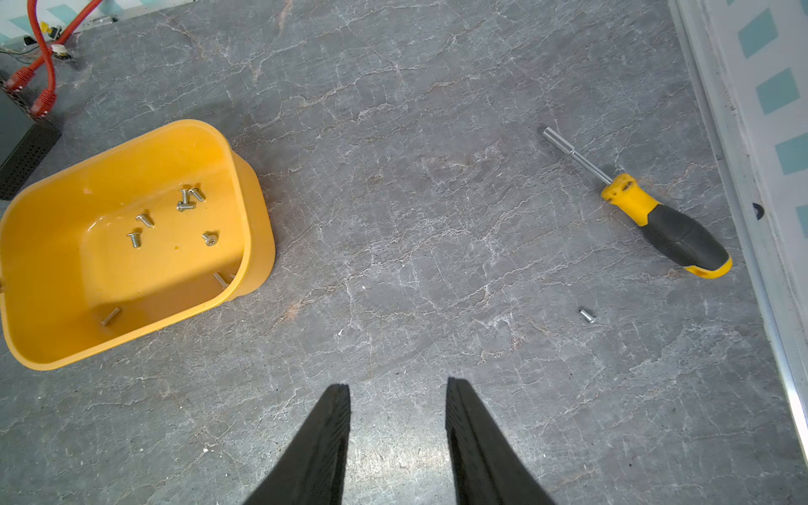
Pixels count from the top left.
Q: What forward advance puts the fingertips level with the screwdriver? Measure in millimeters. Roughly is fine.
A: 158mm
Q: Identify whether the screwdriver is left or right of the gripper in the image.
A: right
